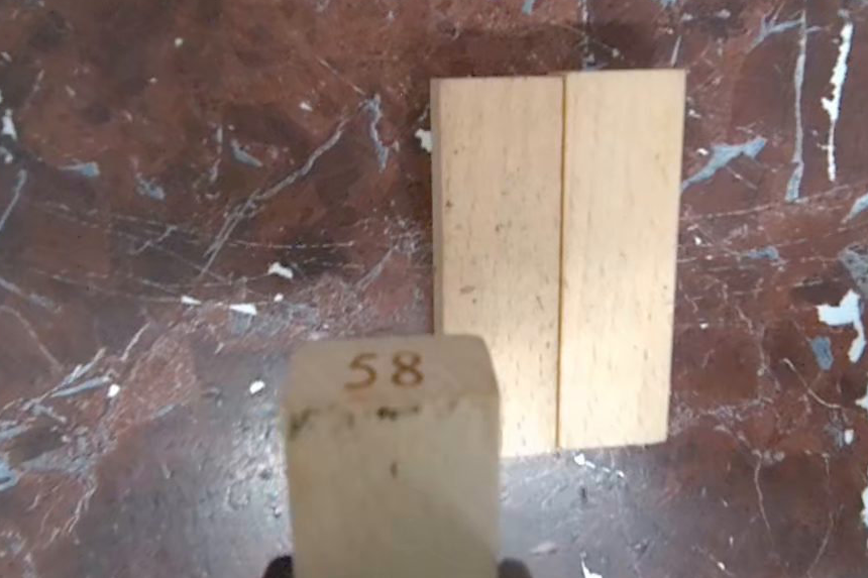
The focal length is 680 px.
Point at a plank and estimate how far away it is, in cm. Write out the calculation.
Pixel: (623, 108)
Opposite edges: (617, 445), (625, 71)
Size in the image = sqrt((625 - 617)^2 + (445 - 71)^2) = 374 px
True size ≈ 7.5 cm
Depth = focal length * true size / size in the image = 680 * 7.5 / 374 = 13.6 cm
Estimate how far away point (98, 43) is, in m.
0.14
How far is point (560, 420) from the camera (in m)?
0.15
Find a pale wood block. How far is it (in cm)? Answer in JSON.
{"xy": [388, 402], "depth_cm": 7.6}
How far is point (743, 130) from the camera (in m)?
0.15
